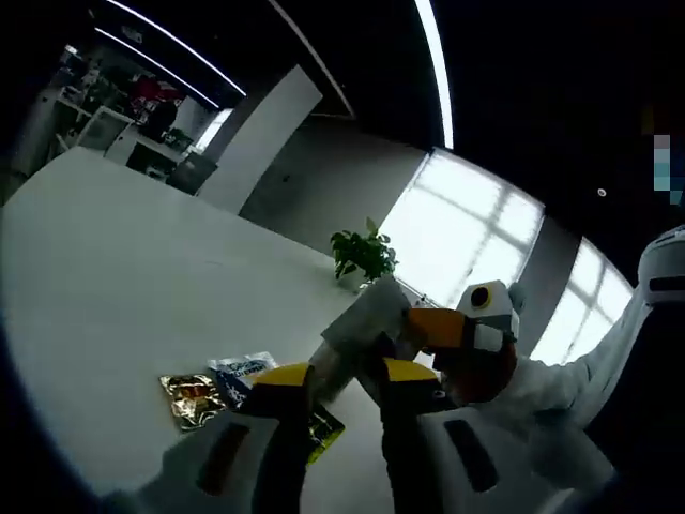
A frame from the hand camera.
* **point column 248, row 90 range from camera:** 7.9 feet.
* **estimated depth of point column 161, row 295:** 0.8 feet.
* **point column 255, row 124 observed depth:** 7.5 feet.
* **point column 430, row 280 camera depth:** 8.0 feet.
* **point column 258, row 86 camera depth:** 7.6 feet.
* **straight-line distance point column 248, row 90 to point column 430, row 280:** 11.8 feet.
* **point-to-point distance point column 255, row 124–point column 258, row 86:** 2.5 feet.
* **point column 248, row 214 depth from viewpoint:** 11.2 feet.
